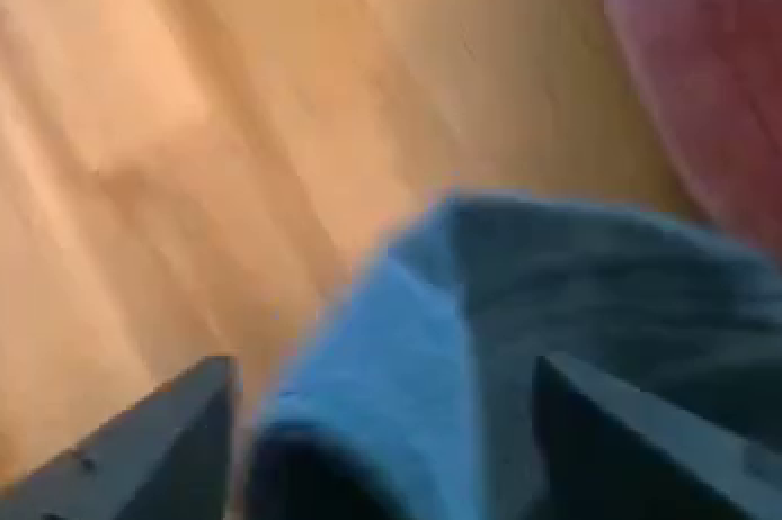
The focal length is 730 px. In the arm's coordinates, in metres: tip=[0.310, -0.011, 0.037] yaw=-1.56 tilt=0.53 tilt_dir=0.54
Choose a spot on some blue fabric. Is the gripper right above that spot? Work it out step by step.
Blue fabric: pixel (519, 278)
Where the gripper would land: (417, 375)
Gap right in the image ≈ 0.016 m
Gap up in the image ≈ 0.019 m
Image right, in the arm's axes = (cos(yaw), sin(yaw)) = (cos(-1.56), sin(-1.56)) = (0.011, -1.000)
Image up, in the arm's axes = (-sin(yaw), cos(yaw)) = (1.000, 0.011)
Move = gap right · image right + gap up · image up = 0.016 · (0.011, -1.000) + 0.019 · (1.000, 0.011) = (0.019, -0.016) m
Goal = tip + move = (0.310, -0.011) + (0.019, -0.016) = (0.329, -0.027) m
Length of the move = √(0.019² + (-0.016)²) = 0.025 m
Lined up (within 0.02 m)? 0.025 ≥ 0.02, so no
